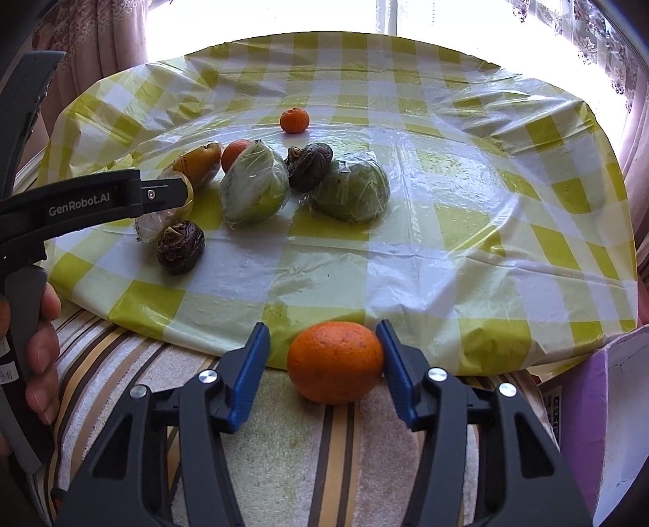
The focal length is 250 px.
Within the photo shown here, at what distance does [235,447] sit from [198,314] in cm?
8.0

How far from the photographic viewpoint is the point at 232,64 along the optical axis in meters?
0.421

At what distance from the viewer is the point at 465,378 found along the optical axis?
4.58 inches

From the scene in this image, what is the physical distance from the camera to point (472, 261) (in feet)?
0.501

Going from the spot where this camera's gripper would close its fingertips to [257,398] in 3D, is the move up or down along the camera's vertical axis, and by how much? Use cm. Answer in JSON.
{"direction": "down", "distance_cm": 2.4}

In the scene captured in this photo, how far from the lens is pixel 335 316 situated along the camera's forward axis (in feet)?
0.434

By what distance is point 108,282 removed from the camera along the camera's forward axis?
143mm

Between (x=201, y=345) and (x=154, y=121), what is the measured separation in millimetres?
491

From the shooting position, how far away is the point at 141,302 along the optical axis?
0.137m

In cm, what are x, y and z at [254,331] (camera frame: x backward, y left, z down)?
(-10.5, 3.1, 2.9)

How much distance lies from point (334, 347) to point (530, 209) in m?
0.264

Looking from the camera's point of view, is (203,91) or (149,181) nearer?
(149,181)

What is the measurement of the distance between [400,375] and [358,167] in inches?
5.47

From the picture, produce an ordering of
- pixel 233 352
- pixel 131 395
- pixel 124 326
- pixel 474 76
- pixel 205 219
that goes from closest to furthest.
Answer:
pixel 131 395, pixel 233 352, pixel 124 326, pixel 205 219, pixel 474 76

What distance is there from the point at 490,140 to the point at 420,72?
0.239m

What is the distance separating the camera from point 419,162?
24.2 cm

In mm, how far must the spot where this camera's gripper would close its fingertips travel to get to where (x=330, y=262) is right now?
48

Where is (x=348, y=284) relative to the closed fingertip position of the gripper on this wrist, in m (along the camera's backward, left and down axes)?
(-0.017, -0.014, -0.026)

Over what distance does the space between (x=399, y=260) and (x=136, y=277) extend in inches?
7.56

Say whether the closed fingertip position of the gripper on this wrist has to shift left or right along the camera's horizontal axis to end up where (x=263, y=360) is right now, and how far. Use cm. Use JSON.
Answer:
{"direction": "left", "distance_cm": 2.7}

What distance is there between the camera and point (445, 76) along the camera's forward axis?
0.380 metres

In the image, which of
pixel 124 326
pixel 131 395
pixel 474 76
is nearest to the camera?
pixel 131 395

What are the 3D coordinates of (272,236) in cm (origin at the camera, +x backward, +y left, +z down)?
(-17.2, 3.6, -2.1)

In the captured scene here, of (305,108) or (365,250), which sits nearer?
(365,250)

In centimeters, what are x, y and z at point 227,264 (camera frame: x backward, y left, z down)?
(-15.8, 6.3, -0.1)

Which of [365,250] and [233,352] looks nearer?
[233,352]

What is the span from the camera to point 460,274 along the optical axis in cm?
14.6
